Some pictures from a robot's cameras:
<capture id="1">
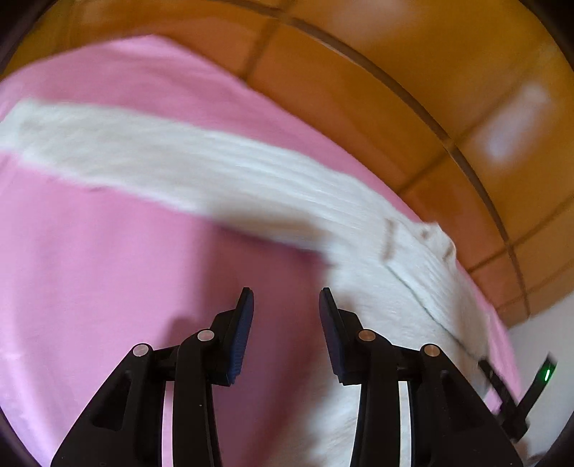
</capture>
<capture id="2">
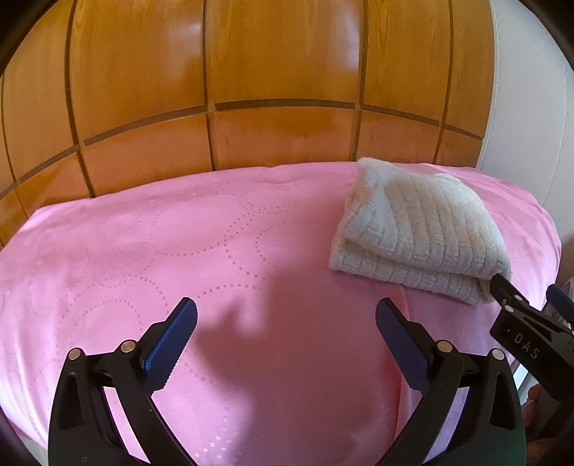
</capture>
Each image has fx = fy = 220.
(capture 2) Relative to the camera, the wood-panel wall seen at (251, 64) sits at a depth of 37.8 cm.
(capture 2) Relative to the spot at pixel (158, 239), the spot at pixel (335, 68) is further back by 14.0 cm.
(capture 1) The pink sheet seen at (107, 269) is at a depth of 9.5 cm.
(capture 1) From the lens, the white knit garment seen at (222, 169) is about 17.8 cm away.
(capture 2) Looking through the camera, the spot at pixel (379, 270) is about 20.5 cm away.
